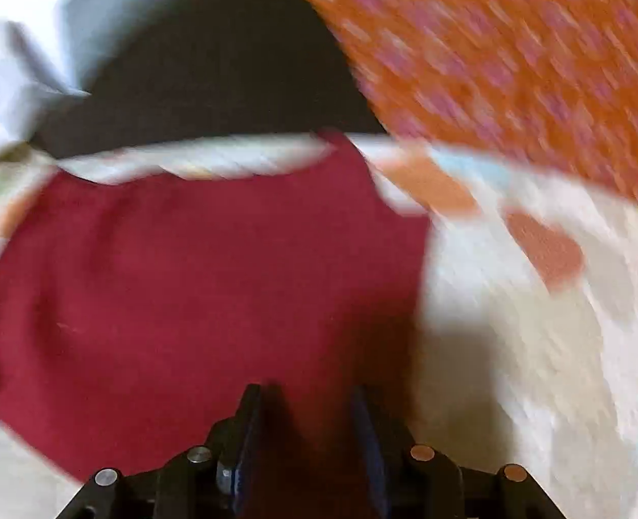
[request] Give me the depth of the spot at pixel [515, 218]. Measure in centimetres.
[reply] 22.1
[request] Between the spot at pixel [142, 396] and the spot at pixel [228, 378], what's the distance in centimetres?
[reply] 4.9
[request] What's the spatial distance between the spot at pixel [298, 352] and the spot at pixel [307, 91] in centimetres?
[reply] 28.9
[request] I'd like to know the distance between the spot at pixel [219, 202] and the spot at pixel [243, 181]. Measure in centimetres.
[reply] 3.0
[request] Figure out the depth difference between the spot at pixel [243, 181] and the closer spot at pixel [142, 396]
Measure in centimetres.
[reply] 11.5
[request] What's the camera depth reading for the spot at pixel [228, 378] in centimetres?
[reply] 13.2
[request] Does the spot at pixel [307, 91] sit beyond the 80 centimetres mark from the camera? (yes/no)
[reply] no
